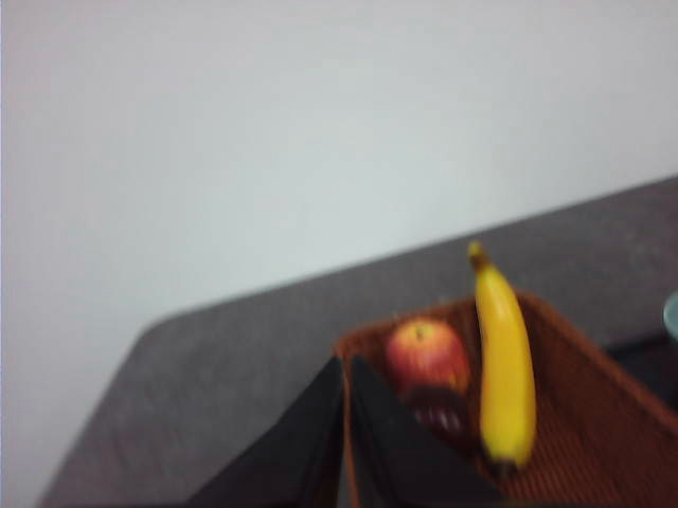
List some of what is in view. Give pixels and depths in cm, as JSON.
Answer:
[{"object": "basket", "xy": [593, 424], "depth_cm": 33.6}]

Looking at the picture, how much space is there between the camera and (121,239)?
695 mm

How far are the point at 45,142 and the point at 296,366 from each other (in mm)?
447

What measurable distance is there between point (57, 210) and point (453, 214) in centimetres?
57.4

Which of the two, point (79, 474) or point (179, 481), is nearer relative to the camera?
point (179, 481)

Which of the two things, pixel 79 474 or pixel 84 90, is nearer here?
pixel 79 474

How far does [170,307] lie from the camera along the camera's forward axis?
0.743 m

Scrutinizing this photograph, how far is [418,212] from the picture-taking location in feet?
2.444

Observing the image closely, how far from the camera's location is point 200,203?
2.270 ft

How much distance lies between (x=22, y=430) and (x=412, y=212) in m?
0.718

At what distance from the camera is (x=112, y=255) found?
70.1 cm

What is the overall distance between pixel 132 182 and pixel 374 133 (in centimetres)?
34.4

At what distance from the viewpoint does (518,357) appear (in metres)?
0.375

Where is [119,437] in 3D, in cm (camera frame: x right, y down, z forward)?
(-23.5, 18.9, 49.8)

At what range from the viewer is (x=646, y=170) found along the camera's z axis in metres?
0.778

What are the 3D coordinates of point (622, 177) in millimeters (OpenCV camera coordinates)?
(441, -124, 776)

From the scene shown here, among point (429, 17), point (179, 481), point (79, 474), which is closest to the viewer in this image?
point (179, 481)

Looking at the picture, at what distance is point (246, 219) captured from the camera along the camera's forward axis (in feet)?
2.329
